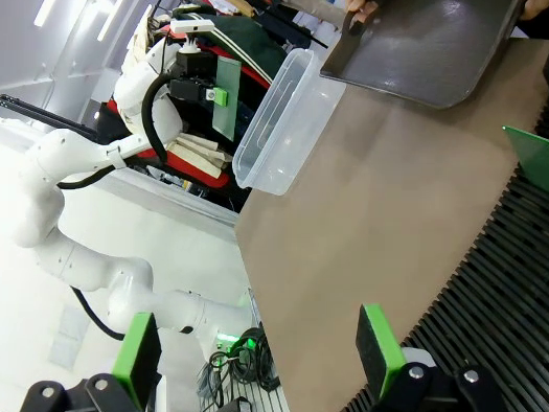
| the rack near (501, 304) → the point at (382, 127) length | 38 cm |
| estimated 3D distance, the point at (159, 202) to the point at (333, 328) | 167 cm |
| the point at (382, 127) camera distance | 59 cm |
